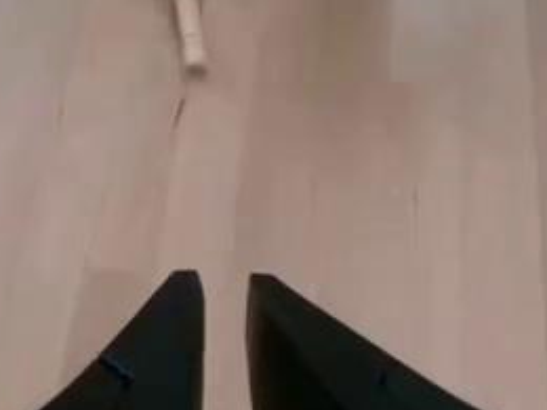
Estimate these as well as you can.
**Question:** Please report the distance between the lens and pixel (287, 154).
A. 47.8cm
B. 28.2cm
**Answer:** A

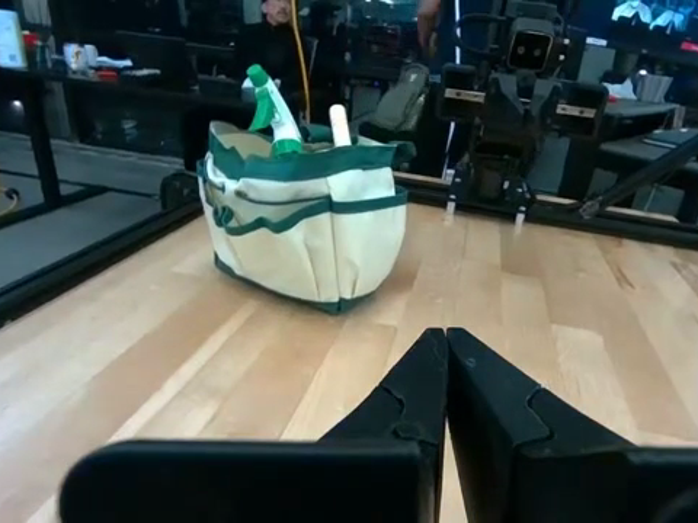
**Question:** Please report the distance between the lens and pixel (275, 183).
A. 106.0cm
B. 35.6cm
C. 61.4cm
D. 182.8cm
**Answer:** B

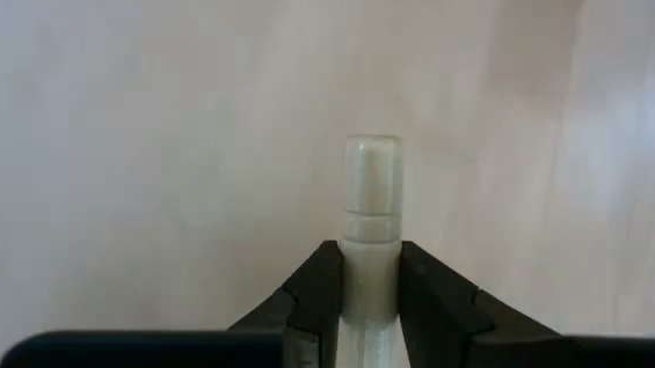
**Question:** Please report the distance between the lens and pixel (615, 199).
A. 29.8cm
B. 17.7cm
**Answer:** B

